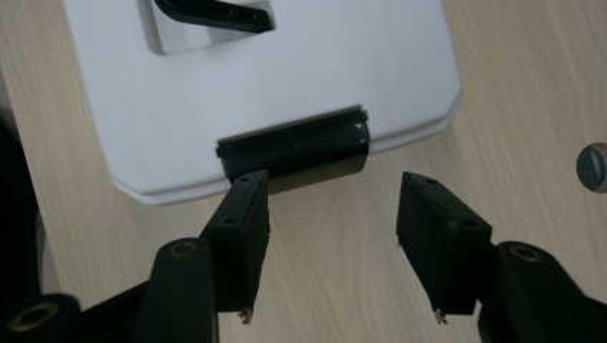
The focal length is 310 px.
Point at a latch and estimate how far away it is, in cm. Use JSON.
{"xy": [292, 150], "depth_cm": 14.2}
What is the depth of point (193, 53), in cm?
14.2
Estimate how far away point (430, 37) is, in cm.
14.8
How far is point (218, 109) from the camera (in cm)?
14.1
